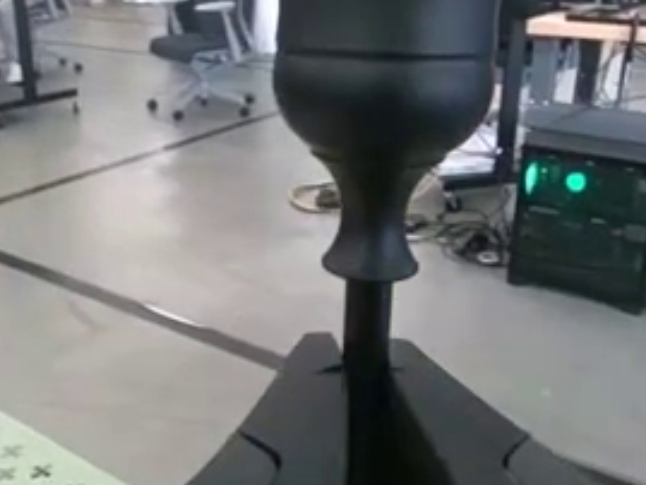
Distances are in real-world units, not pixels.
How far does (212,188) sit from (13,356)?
4.692 feet

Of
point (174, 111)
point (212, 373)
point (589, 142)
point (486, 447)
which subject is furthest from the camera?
point (174, 111)

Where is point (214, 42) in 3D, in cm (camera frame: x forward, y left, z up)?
(401.0, 56.1, 103.5)

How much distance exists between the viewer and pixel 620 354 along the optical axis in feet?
6.955

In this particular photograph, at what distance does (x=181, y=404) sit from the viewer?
1.901m

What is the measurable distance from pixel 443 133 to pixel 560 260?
252.8cm

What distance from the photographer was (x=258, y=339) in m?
2.202

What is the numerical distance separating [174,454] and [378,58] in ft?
5.725

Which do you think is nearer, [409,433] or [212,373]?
[409,433]

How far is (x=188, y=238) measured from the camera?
2848 mm

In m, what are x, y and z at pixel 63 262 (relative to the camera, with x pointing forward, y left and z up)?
(2.640, 0.889, -0.069)

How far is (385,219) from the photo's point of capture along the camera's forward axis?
9.3 centimetres

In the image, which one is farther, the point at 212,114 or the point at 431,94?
the point at 212,114

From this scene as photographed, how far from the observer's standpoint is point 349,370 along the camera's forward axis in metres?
0.094

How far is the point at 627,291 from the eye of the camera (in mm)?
2402

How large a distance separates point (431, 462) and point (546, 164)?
2.512m

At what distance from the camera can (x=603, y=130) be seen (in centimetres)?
250.2

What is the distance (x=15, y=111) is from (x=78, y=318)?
2635 mm

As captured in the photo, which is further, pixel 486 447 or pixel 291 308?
pixel 291 308

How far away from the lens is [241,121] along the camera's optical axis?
4.391 metres

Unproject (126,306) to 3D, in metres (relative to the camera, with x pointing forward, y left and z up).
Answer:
(2.362, 0.602, -0.193)

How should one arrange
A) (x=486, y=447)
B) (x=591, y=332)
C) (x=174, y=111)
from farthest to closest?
(x=174, y=111)
(x=591, y=332)
(x=486, y=447)

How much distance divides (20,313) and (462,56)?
239.9cm
